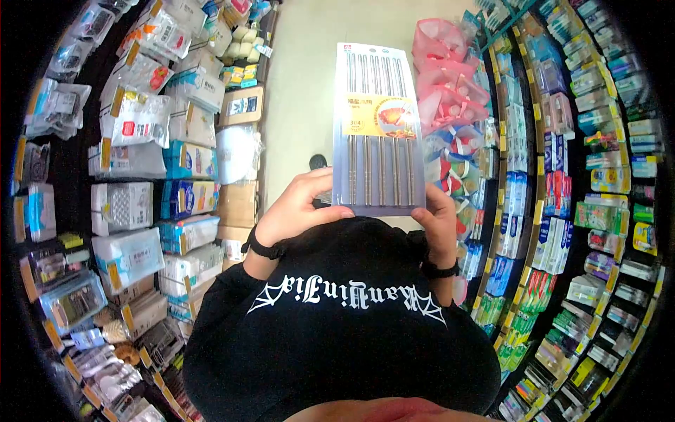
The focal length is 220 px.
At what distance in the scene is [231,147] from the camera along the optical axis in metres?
1.125

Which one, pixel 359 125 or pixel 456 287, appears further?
pixel 456 287

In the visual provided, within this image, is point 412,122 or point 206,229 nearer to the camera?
point 412,122

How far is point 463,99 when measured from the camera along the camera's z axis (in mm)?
1011

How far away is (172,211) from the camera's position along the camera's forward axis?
0.694 meters

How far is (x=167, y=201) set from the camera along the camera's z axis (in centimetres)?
68.3

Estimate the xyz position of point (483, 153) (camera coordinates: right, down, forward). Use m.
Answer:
(0.888, -0.366, 1.117)

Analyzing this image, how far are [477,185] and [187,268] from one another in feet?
5.260

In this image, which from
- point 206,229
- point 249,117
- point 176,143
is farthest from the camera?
point 249,117

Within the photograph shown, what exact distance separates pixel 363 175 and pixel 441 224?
0.116 m

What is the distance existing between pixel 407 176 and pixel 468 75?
1.351 metres

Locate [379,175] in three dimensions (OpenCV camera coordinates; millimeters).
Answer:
(45, -44, 253)

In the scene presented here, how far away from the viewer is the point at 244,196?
116.7 cm

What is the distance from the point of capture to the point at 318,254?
296mm

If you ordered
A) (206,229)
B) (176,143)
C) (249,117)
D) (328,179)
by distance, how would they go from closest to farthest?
1. (328,179)
2. (176,143)
3. (206,229)
4. (249,117)

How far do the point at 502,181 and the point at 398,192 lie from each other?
3.582 ft

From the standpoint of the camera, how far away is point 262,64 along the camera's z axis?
113.6 centimetres

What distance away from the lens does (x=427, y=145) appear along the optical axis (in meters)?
1.271

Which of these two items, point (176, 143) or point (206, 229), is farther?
point (206, 229)

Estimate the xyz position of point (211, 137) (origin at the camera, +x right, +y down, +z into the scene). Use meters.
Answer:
(-0.691, -0.390, 0.938)

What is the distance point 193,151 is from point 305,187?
88.2cm

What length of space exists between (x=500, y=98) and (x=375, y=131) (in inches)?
49.96

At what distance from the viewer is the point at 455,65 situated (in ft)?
3.259
